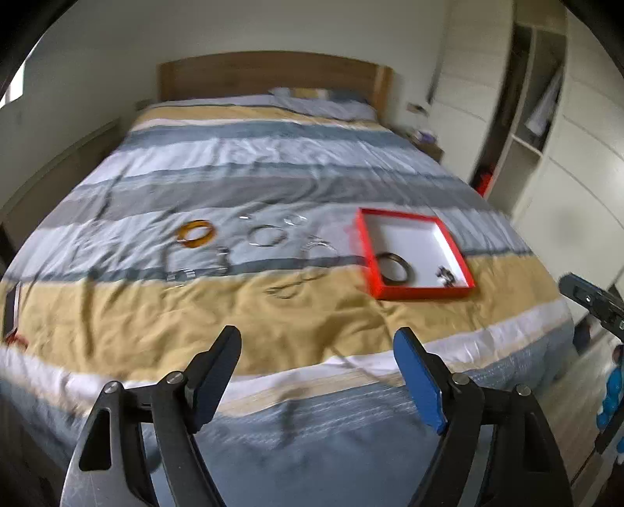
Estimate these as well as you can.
The camera is separated from pixel (270, 411) by 21.7 centimeters.
The actual distance between pixel (412, 222) and pixel (270, 411) is close to 48.0 centimeters.
The vector from pixel (273, 296) to pixel (216, 334) has a length of 10.4 centimeters.
Pixel (450, 284) lies at roughly 41.6 centimeters from the camera.
The distance of pixel (450, 284) from pixel (488, 378) is about 20.1 centimeters.
